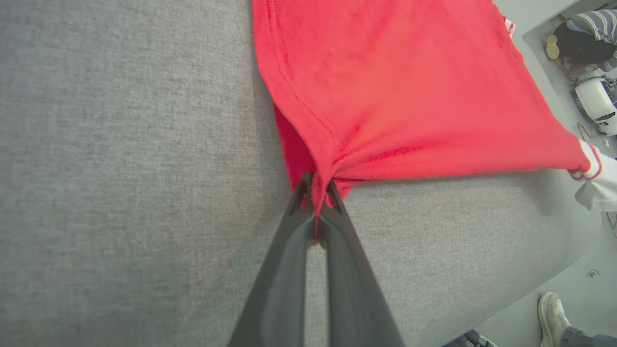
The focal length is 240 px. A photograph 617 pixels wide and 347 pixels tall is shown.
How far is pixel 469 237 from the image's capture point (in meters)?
0.18

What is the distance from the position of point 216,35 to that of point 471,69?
0.781ft

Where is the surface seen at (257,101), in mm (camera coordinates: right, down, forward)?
(-27, -34, 124)

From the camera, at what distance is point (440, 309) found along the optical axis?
15.9 cm

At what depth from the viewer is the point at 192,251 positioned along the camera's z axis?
0.10 meters

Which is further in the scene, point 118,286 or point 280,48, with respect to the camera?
point 280,48

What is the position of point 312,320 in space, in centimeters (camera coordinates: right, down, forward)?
(0.2, 7.5, 11.3)

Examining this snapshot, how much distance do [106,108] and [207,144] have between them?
0.04 m

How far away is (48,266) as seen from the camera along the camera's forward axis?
0.08 m

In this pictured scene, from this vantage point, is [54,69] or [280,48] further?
[280,48]

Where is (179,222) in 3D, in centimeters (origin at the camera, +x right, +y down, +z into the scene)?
(-5.4, 2.3, 9.7)

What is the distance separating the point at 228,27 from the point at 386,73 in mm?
112

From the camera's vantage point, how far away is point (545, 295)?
0.75 m

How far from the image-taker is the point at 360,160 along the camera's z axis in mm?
137

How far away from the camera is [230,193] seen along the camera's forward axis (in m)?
0.11

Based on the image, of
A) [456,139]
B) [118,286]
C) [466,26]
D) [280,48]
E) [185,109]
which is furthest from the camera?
[466,26]

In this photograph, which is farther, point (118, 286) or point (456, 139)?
point (456, 139)

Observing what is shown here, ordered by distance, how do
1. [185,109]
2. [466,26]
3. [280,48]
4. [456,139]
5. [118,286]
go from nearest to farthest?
[118,286], [185,109], [280,48], [456,139], [466,26]

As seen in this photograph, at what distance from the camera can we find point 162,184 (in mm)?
97

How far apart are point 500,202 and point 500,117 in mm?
84

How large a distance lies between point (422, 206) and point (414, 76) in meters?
0.10

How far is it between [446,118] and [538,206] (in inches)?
7.04

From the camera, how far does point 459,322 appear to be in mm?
169
